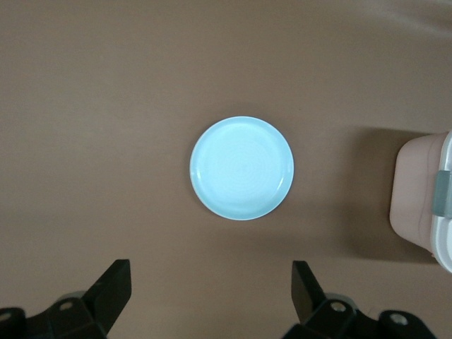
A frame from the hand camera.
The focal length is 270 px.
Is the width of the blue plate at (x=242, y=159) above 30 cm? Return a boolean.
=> false
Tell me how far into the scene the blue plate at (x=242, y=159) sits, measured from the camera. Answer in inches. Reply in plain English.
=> In this image, the depth of the blue plate at (x=242, y=159) is roughly 19.8 in.
